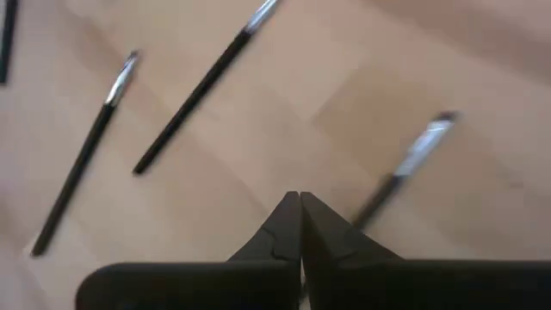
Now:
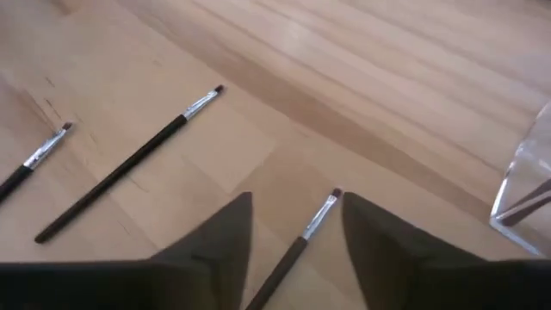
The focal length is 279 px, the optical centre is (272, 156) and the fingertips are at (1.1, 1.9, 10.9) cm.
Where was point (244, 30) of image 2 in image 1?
out of view
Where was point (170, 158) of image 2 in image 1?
[239, 83]
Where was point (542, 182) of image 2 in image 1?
out of view
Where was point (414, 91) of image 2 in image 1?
out of view
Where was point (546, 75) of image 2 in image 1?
out of view
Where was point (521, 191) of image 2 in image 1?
out of view
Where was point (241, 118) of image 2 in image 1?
[317, 21]
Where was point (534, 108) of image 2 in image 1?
out of view
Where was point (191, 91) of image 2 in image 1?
out of view
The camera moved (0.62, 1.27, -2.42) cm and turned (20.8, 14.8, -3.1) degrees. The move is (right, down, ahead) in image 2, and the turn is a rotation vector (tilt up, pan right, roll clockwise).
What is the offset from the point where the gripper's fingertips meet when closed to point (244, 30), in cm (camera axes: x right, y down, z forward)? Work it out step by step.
Same point in image 1: out of view, so can't triangulate
Depth by eye ~ 24.3 cm
Right of the camera = (x - centre x) * depth / focal length = (244 - 272) * 24.3 / 279 = -2.4 cm
Down from the camera = (y - centre y) * depth / focal length = (30 - 156) * 24.3 / 279 = -11.0 cm
From the fingertips = (right, down, depth) - fingertips = (-2.4, -11.0, 24.3) - (1.1, 1.9, 10.9) = (-3.5, -12.9, 13.4) cm
Is that point where the fingertips would close? no
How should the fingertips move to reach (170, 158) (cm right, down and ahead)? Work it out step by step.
Same point in image 1: (239, 83)
Lens distortion: small
Without the rotation = (239, 83) rotated by (-20.8, -14.8, 3.1) degrees = (165, 181)
Parallax in y = 181 - 158 = 23 px
Pixels from centre = 181 - 156 = 25 px
Depth = (focal length * move down - pixels from centre * move ahead) / parallax = (279 * 1.27 - 25 * (-2.42)) / 23 = (354.33 - (-60.5)) / 23 = 414.83 / 23 = 18.0 cm
Right of the camera = (x - centre x) * depth / focal length = (170 - 272) * 18.0 / 279 = -6.6 cm
Down from the camera = (y - centre y) * depth / focal length = (158 - 156) * 18.0 / 279 = 0.1 cm
From the fingertips = (right, down, depth) - fingertips = (-6.6, 0.1, 18.0) - (1.1, 1.9, 10.9) = (-7.7, -1.8, 7.1) cm
Is that point where the fingertips would close? no
